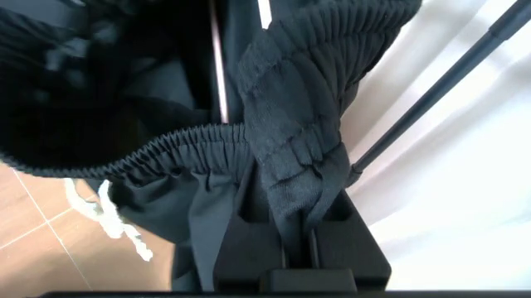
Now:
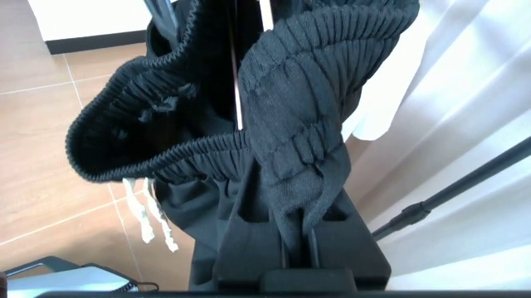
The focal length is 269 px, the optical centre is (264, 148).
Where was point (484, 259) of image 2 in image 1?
[419, 202]
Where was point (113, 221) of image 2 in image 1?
[50, 243]
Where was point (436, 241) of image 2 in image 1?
[379, 194]
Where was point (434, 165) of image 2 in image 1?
[366, 123]
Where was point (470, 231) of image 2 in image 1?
[405, 179]
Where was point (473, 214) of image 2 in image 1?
[406, 164]
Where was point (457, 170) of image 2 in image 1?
[386, 125]
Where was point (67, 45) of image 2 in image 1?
out of view
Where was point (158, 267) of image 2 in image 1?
[114, 279]
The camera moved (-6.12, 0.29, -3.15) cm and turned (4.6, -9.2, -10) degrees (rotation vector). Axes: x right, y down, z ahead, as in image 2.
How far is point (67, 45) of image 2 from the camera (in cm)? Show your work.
In image 1: out of view, so can't triangulate
Estimated depth ~ 157.0 cm
